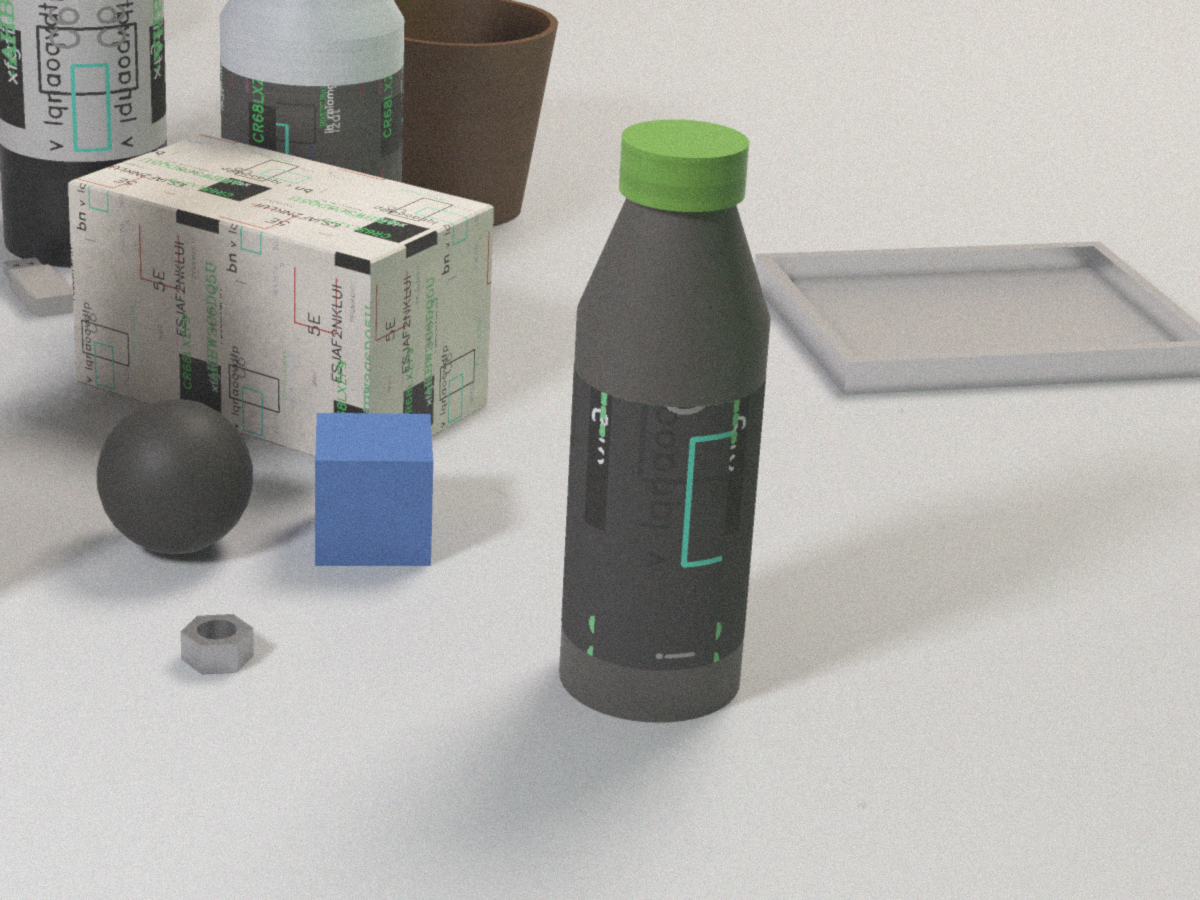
the depth at the bottle near (665, 435)? Reply in plain English. From the viewpoint of this photo, the bottle near (665, 435) is 0.582 m away.
which is deeper the cup near (474, 97) or the ball near (174, 476)
Reply in plain English. Of the cup near (474, 97) and the ball near (174, 476), the one farther from the camera is the cup.
please estimate depth for the nut near (217, 643)
Reply in plain English. The camera's distance to the nut near (217, 643) comes out to 0.622 m.
Work out how far the spot at pixel (291, 568) is from the camera's viewpoint. Reply in plain English. Measured from the camera, the spot at pixel (291, 568) is 0.680 m away.
Roughly how far is the bottle near (665, 435) from the ball near (174, 476) in the actual scene? Reply in plain English. As the crow flies, the bottle near (665, 435) to the ball near (174, 476) is 0.151 m.
Which is nearer to the camera, would you say: the spot at pixel (41, 178) or the spot at pixel (913, 636)? Reply in plain English. Looking at the spot at pixel (41, 178) and the spot at pixel (913, 636), what sits nearer the lens is the spot at pixel (913, 636).
How far off is the nut near (217, 643) from the spot at pixel (41, 178)? Reply in plain English. Going straight from the spot at pixel (41, 178) to the nut near (217, 643) covers 0.305 m.
